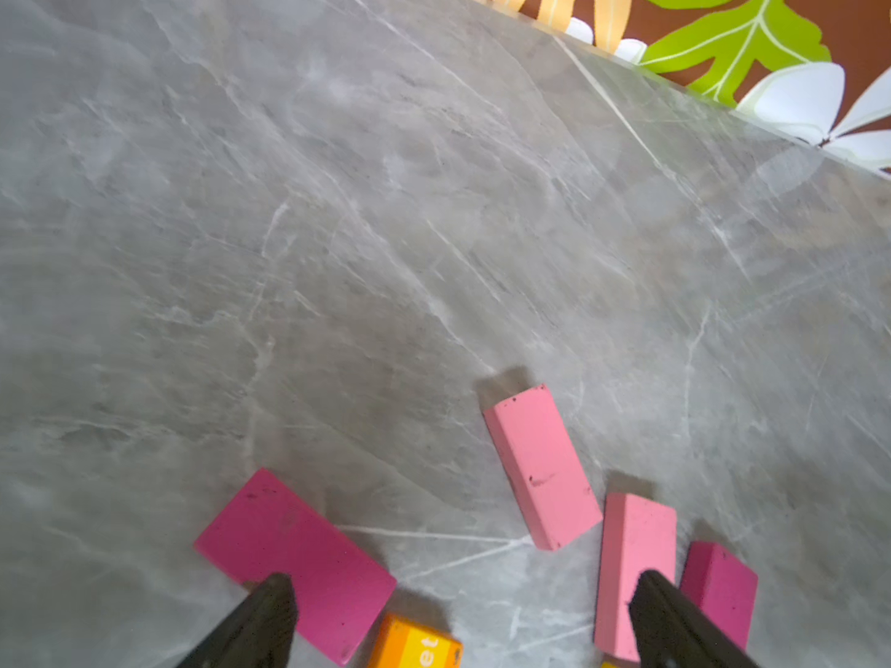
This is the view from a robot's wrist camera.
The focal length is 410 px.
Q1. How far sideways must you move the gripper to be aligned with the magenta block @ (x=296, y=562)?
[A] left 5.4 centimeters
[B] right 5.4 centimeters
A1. A

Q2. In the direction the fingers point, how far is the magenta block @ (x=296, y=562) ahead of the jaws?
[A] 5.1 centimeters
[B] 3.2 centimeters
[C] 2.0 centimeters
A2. B

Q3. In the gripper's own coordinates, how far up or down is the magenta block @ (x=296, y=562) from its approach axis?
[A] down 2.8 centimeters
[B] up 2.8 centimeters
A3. A

